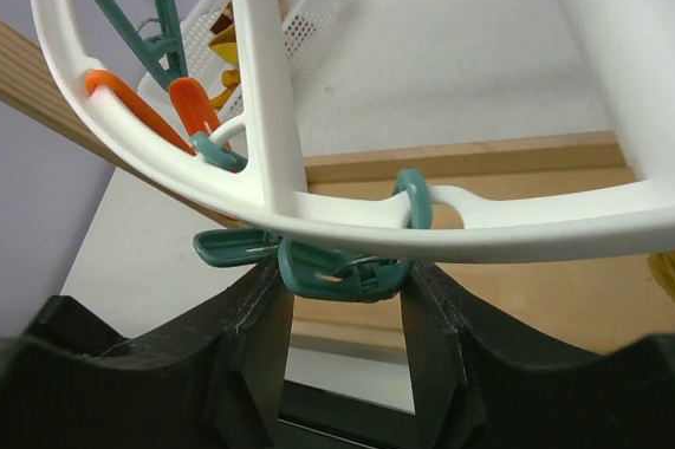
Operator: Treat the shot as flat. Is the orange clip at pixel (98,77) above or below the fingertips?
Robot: above
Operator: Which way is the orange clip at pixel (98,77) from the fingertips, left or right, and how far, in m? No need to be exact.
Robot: left: 0.08 meters
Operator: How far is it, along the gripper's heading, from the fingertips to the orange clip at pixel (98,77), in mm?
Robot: 40 millimeters
